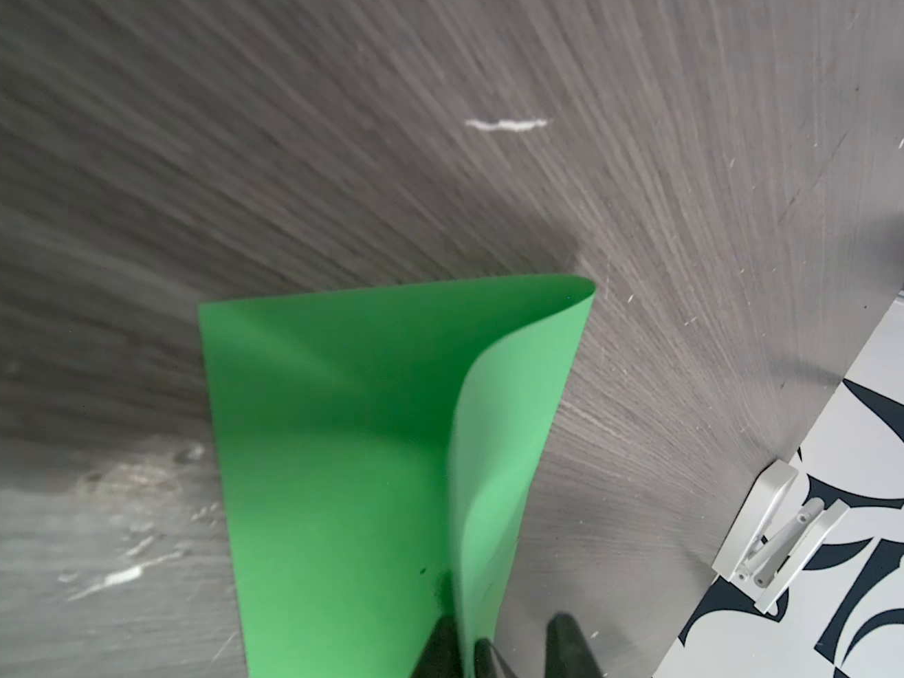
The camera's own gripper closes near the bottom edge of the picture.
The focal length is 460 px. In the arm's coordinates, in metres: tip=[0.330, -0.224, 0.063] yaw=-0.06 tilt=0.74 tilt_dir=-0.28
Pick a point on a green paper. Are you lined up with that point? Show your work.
Green paper: pixel (342, 422)
Where the gripper would land if lowered straight down: (372, 497)
Error right in the picture: about -0.006 m
Error up in the picture: about 0.031 m
Picture right, in the arm's axes = (cos(yaw), sin(yaw)) = (cos(-0.06), sin(-0.06)) = (0.998, -0.060)
Picture up, in the arm's axes = (-sin(yaw), cos(yaw)) = (0.060, 0.998)
Move = error right * picture right + error up * picture up = -0.006 * (0.998, -0.060) + 0.031 * (0.060, 0.998) = (-0.004, 0.031) m
New position = tip + move = (0.330, -0.224) + (-0.004, 0.031) = (0.326, -0.193) m
Distance to move = sqrt((-0.004)^2 + 0.031^2) = 0.031 m
Lined up (within 0.02 m)? 0.031 >= 0.02, so no
